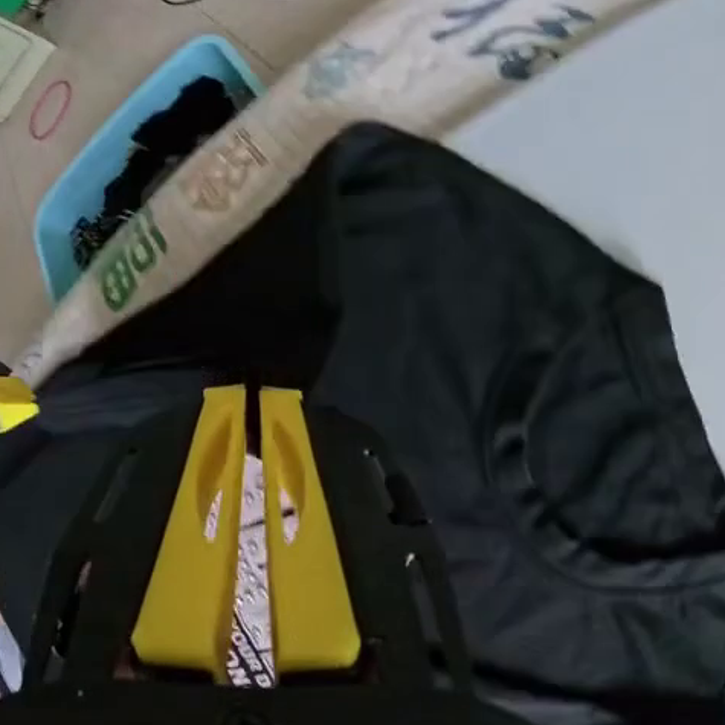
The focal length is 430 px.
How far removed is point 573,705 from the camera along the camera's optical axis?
0.282 m

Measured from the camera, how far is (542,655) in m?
0.313

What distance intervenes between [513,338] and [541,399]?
53mm

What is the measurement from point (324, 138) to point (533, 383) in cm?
33.9

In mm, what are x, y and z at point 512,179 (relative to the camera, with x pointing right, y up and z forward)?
(138, 161, 366)

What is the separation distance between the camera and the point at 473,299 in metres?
0.358

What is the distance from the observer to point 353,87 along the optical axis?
1.506 feet

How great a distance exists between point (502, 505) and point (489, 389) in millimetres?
95

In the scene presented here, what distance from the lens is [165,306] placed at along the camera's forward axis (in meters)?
0.474

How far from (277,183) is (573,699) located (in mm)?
593

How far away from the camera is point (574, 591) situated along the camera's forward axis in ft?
1.030

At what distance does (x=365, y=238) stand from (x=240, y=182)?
8.06 inches

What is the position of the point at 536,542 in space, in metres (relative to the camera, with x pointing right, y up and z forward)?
(0.149, -0.141, 0.328)

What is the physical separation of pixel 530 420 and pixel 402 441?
108 mm

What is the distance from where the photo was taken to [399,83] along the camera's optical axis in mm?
443

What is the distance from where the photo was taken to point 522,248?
1.150 feet

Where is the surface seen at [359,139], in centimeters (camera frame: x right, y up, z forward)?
(0.5, 21.5, 39.5)

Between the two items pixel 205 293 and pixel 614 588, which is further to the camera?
pixel 205 293

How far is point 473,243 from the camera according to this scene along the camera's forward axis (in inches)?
14.19

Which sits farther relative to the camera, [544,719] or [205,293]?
[205,293]

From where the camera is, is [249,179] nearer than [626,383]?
No
